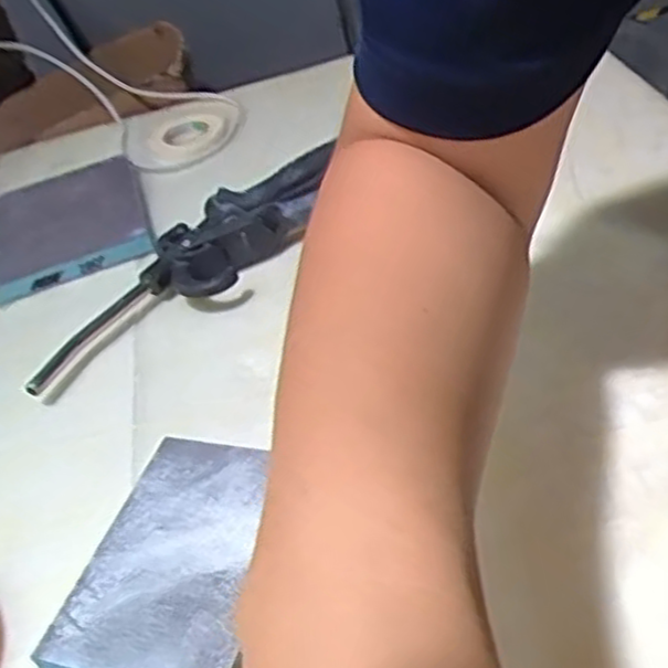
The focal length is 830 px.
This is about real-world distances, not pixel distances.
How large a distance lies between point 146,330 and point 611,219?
0.24 m

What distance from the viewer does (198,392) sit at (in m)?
0.39

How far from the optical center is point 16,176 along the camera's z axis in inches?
22.05

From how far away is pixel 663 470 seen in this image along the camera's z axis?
0.990 ft

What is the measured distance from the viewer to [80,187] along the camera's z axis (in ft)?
1.74

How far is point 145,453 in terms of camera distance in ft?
1.22

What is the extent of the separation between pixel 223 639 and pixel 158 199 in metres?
0.34

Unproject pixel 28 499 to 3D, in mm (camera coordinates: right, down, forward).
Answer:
(-136, 74, 367)

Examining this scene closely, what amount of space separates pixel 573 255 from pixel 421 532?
0.27 m

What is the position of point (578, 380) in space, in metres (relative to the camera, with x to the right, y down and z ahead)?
(0.101, 0.019, 0.340)

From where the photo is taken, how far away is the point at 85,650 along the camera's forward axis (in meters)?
0.27

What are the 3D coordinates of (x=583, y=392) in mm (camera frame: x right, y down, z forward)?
(102, 24, 337)

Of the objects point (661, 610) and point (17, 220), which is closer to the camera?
point (661, 610)

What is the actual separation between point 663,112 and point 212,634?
1.255ft

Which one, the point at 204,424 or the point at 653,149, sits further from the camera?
the point at 653,149

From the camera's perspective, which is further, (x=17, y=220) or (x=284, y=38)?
(x=284, y=38)

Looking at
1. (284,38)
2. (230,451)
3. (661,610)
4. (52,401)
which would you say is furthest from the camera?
(284,38)

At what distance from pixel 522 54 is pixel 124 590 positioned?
0.707 ft

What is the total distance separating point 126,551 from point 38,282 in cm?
22.7

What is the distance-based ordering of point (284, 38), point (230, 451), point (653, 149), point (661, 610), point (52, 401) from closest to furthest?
1. point (661, 610)
2. point (230, 451)
3. point (52, 401)
4. point (653, 149)
5. point (284, 38)

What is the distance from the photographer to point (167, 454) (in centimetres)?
32.7

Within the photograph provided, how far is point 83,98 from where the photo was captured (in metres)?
0.76

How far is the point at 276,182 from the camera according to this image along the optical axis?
0.48 metres
